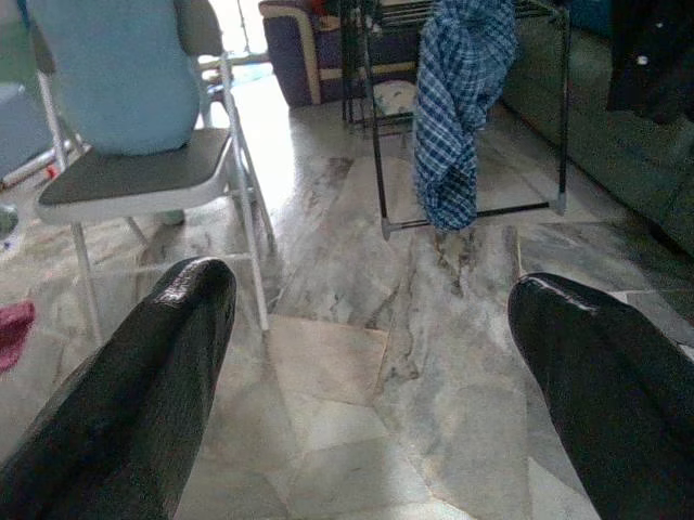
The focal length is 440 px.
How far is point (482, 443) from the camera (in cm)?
79.8
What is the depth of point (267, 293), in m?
1.098
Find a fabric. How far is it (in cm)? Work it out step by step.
Pixel: (124, 70)
Edge pixels: (57, 87), (182, 51)
Size in pixels = √((182 − 57)² + (87 − 51)²) = 130 px
True size ≈ 25.6 cm
Depth = focal length × true size ÷ size in pixels = 440 × 25.6 ÷ 130 = 86.6 cm
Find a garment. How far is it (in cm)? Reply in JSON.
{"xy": [652, 86], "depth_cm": 73.4}
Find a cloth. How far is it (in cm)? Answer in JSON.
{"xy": [468, 38], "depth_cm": 63.3}
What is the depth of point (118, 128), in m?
0.891
